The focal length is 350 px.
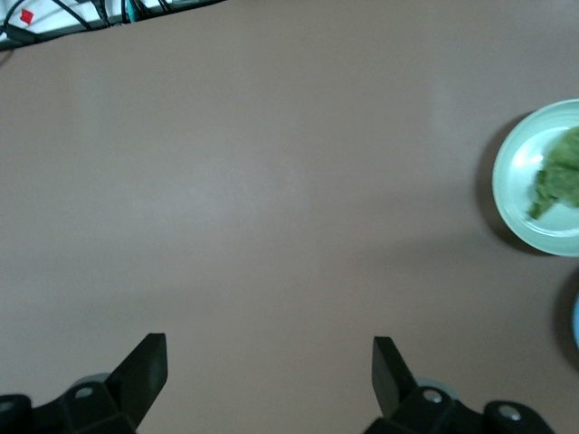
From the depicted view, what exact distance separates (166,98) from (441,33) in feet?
1.307

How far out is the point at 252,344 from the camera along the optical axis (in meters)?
0.530

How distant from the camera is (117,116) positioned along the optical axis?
52.7 cm

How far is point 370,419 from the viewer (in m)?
0.518

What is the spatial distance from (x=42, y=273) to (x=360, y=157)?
53.3 cm

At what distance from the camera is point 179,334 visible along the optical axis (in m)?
0.542

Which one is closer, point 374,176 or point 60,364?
point 374,176

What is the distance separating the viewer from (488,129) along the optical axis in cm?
47.2

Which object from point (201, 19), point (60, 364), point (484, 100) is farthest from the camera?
point (60, 364)

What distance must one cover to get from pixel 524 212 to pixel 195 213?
18.05 inches

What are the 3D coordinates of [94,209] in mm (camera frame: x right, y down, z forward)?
(-308, -18, 542)

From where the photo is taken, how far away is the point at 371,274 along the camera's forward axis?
503mm

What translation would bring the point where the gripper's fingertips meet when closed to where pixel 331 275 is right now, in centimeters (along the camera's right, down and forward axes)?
(6.7, 1.7, 34.5)

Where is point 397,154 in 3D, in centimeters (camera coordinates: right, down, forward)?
(14.6, -9.3, 48.7)

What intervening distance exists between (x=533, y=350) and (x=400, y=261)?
0.222 metres

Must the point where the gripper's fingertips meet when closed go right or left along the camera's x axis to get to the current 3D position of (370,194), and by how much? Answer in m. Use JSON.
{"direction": "right", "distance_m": 0.120}

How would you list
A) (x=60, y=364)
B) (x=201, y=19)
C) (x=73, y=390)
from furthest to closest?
(x=60, y=364) > (x=201, y=19) > (x=73, y=390)

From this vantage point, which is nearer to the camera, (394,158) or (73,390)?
(73,390)

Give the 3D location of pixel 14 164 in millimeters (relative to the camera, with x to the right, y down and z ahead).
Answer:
(-442, -90, 551)

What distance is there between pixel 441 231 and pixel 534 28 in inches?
11.39

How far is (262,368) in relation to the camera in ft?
1.742

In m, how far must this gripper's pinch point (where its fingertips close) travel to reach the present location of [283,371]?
0.399

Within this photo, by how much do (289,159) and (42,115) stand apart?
1.296 ft

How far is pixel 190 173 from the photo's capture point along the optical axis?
0.521 meters

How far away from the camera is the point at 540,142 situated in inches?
18.02

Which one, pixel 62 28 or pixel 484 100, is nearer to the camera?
pixel 484 100

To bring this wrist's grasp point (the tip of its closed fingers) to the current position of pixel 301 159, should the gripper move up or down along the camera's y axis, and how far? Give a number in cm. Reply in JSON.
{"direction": "up", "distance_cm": 15.0}
